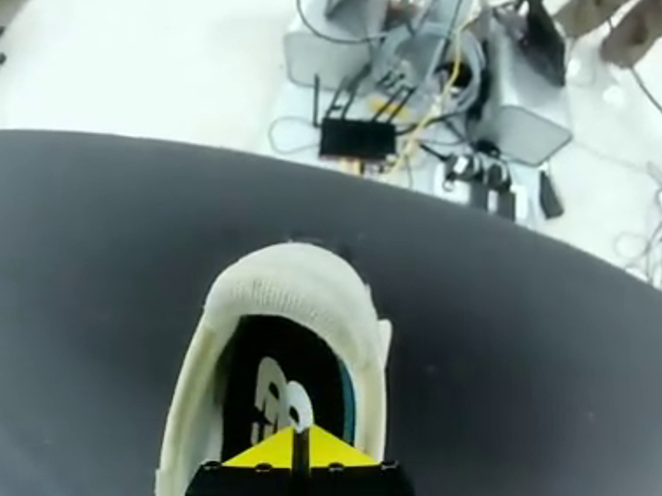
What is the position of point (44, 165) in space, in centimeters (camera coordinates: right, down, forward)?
(-21.6, -7.1, 21.5)

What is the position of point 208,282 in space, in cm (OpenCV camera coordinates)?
(-6.9, 1.9, 20.0)

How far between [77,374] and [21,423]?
0.237ft

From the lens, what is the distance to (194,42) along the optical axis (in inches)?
46.00

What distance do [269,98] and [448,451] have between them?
42.70 inches

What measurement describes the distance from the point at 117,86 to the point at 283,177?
1.321 meters

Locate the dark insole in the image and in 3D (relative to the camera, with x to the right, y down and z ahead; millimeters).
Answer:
[273,386], at (-19, 46, 115)

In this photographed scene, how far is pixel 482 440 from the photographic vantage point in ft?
0.607

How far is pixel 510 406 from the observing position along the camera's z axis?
0.191 m

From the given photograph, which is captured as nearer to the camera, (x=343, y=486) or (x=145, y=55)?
(x=343, y=486)

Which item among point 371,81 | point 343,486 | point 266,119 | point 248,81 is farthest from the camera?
point 248,81

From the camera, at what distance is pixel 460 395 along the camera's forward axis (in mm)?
191

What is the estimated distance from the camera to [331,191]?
218 millimetres

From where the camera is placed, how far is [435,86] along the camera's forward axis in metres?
0.924

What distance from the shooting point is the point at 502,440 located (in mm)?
185

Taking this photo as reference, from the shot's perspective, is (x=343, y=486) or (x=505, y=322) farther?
(x=505, y=322)

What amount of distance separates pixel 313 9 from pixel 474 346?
883 millimetres

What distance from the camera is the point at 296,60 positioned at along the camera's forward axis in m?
0.867
